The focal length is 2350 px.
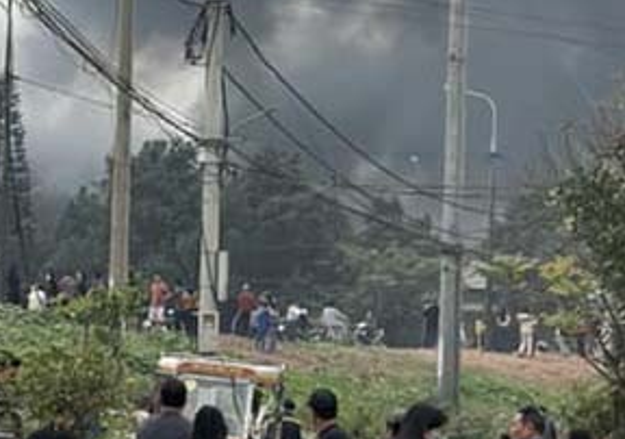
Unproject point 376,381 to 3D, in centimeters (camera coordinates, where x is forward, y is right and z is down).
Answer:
(5855, 159, 402)

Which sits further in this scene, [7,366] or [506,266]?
[506,266]

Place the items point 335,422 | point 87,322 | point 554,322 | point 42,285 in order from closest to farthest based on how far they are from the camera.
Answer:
point 335,422 < point 87,322 < point 554,322 < point 42,285

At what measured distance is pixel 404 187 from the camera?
56533 mm

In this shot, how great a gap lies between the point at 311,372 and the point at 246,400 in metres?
23.0

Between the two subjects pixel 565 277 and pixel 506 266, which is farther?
pixel 506 266

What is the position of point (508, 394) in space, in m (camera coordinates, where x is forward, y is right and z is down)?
(59.73, 5.00, 4.45)

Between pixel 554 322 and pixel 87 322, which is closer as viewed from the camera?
pixel 87 322

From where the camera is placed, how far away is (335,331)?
72.3 m

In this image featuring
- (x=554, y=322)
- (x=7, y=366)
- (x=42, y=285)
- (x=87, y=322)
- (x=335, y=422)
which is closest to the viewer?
(x=335, y=422)

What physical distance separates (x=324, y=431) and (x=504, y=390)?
4551 centimetres

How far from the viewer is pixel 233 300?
7213 cm

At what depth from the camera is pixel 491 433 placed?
52555 millimetres

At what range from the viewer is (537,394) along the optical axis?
198 ft

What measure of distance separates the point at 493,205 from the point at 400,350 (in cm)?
894

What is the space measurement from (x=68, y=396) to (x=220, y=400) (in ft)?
54.1

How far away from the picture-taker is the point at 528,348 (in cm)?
7029

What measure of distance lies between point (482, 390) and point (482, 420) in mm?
6350

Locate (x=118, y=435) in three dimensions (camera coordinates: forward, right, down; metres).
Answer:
(27.67, -2.27, 2.52)

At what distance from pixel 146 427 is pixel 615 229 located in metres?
14.9

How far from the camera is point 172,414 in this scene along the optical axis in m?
16.0

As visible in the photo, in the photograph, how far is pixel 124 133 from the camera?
32.9 m

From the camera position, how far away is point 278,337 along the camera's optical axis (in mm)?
65339
